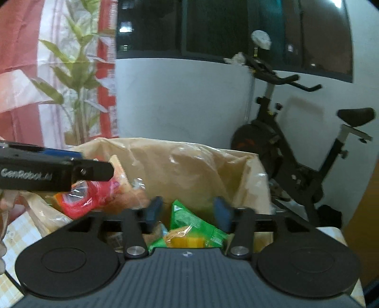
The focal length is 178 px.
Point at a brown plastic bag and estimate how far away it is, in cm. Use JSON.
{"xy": [189, 166], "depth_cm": 28.2}
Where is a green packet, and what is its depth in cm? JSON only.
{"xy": [191, 221], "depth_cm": 24.2}
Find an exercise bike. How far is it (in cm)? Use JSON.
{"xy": [283, 143], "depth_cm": 102.1}
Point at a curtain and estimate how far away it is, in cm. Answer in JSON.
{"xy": [59, 70], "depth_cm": 44.1}
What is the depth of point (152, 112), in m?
1.125
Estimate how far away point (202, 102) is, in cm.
128.3
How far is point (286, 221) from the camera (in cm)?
7.4
